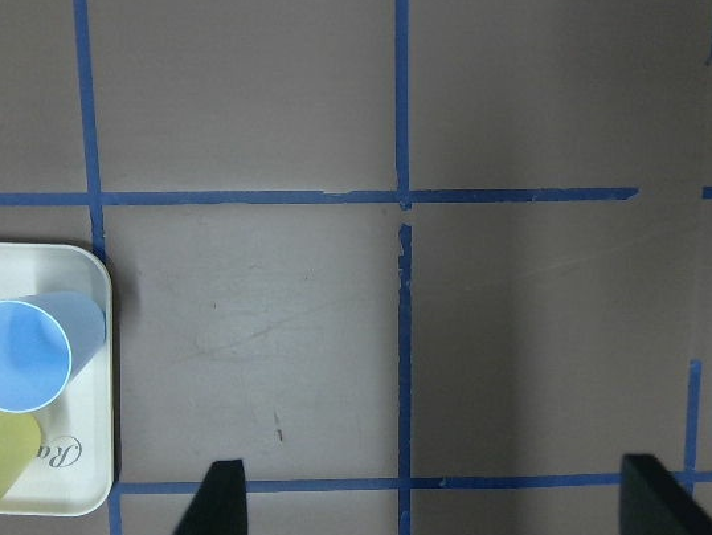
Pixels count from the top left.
How far is the point at (496, 272) from where the picture was taken? 48.9 centimetres
Tell me the distance between the point at (305, 333) and the point at (41, 44). 29.7 centimetres
Camera-to-point at (41, 44) range? 46.6 centimetres
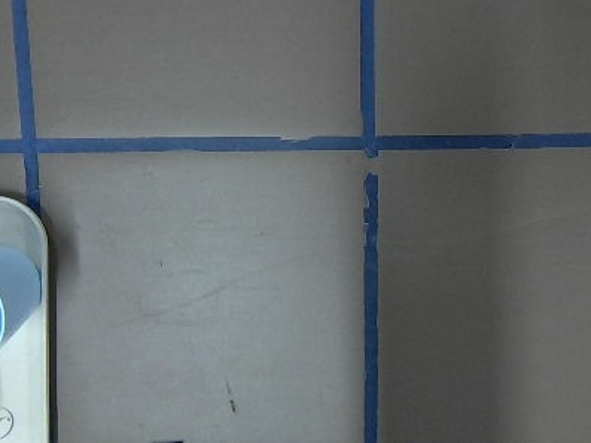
How far is the point at (252, 225) from where the picture was taken? 50.0 centimetres
Tell me the distance between the point at (374, 393) and the point at (252, 225). 15.5 centimetres
Camera-to-point at (305, 265) range? 50.3 centimetres
